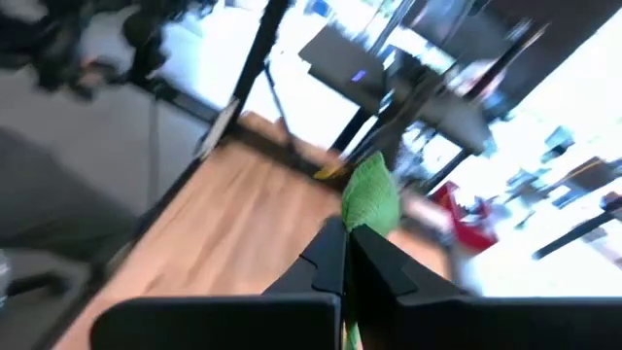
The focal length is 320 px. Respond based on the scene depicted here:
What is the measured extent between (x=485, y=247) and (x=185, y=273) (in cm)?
267.7

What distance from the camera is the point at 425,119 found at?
107.7 centimetres

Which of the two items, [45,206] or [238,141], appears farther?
[238,141]

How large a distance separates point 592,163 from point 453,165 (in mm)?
1053

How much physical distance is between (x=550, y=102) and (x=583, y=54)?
1.452 feet

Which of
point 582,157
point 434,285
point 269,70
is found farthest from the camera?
point 582,157

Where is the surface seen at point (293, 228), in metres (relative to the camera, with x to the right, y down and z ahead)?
(-0.054, 0.120, 0.714)

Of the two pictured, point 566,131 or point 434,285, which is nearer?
point 434,285

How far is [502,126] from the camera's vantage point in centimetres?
281.6

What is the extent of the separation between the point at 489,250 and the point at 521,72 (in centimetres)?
158.9

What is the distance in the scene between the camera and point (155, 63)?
0.757 meters

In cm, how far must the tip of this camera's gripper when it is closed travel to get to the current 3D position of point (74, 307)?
49.4

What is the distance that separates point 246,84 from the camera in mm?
726

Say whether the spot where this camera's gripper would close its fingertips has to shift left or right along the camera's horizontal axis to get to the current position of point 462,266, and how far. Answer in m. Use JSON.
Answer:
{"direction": "right", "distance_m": 0.413}

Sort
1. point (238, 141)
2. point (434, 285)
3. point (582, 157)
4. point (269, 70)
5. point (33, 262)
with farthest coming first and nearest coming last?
1. point (582, 157)
2. point (238, 141)
3. point (269, 70)
4. point (33, 262)
5. point (434, 285)

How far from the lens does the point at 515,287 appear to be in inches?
98.51

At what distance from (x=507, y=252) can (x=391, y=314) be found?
10.884ft

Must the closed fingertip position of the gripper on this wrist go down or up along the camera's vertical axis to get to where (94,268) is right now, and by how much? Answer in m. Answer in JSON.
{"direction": "down", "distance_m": 0.121}

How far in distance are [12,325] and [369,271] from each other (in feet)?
1.861

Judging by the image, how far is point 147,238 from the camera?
538 millimetres

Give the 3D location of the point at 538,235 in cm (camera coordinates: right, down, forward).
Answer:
(230.0, 62.2, 322.9)

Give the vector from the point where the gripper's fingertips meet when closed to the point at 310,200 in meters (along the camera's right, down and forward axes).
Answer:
(-0.026, 0.045, 0.698)

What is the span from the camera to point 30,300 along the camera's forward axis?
0.452 metres

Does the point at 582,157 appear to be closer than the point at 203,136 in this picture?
No

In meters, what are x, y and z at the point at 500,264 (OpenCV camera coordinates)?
(1.536, 0.748, 2.618)

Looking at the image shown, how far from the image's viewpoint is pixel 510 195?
3.319 m

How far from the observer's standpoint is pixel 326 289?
0.060 metres
